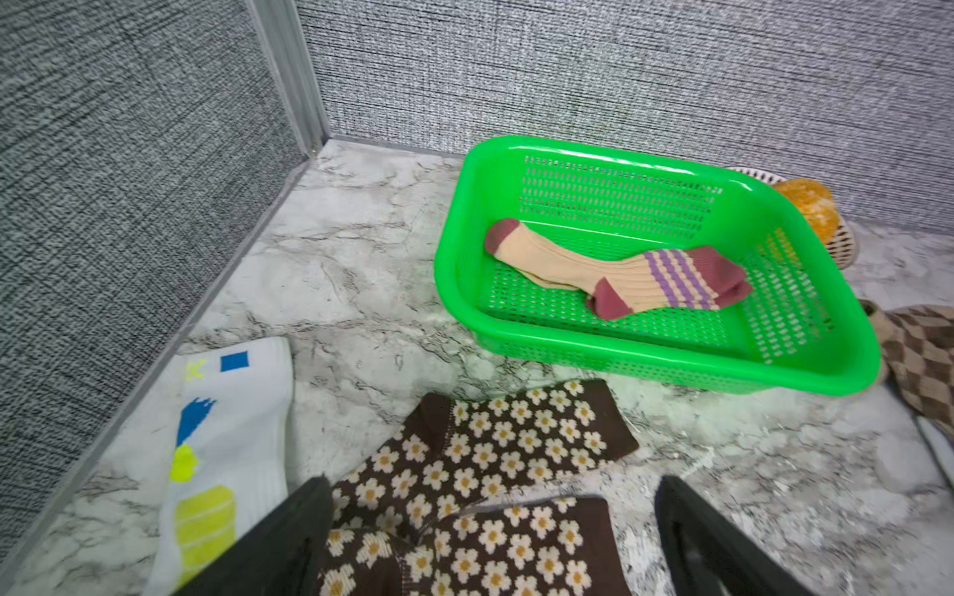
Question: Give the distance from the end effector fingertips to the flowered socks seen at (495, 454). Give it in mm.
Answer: 201

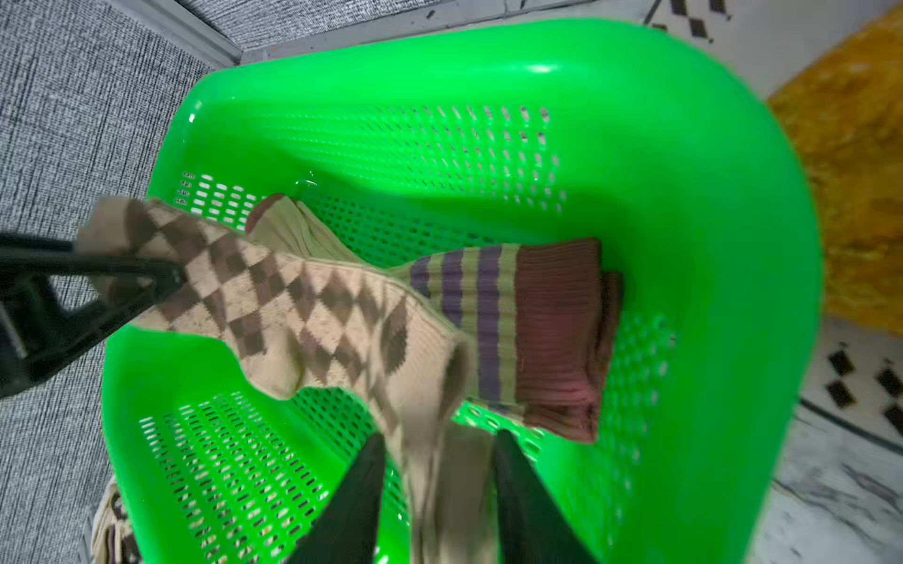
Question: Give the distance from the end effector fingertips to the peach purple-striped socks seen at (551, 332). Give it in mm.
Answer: 75

